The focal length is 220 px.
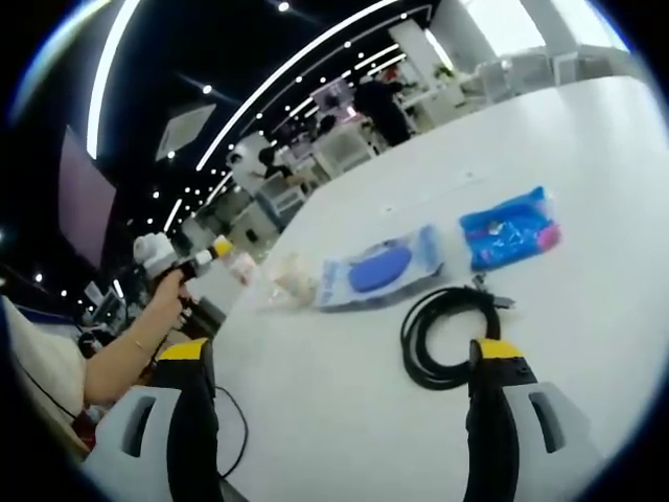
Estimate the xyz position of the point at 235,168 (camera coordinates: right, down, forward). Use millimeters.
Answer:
(-1791, -1327, 3362)

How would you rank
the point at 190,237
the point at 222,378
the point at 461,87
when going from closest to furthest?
the point at 222,378
the point at 461,87
the point at 190,237

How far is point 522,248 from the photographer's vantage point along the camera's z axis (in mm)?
194

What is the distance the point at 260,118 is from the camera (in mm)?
4744

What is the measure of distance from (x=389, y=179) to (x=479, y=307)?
530 millimetres

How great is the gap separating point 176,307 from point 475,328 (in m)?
0.419

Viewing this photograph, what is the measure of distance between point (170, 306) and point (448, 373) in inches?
15.37

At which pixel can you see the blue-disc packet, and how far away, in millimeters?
(382,271), 326 millimeters

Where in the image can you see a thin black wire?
(246, 427)

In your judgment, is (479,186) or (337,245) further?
(337,245)

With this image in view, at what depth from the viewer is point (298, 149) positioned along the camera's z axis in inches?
131.51

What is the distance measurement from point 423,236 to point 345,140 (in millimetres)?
2357

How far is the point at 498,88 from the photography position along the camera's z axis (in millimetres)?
1359

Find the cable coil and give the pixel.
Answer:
(444,327)

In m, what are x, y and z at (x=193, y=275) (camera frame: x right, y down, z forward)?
(-0.248, 0.050, 0.317)

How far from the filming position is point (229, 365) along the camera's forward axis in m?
0.386

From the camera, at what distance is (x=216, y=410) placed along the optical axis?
11.30 inches

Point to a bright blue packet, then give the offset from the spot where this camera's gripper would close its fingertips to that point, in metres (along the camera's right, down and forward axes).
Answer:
(508, 232), offset (0.194, -0.071, 0.085)

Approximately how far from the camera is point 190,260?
0.310 metres

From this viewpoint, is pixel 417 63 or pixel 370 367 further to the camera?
pixel 417 63

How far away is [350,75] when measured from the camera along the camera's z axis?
4372 mm
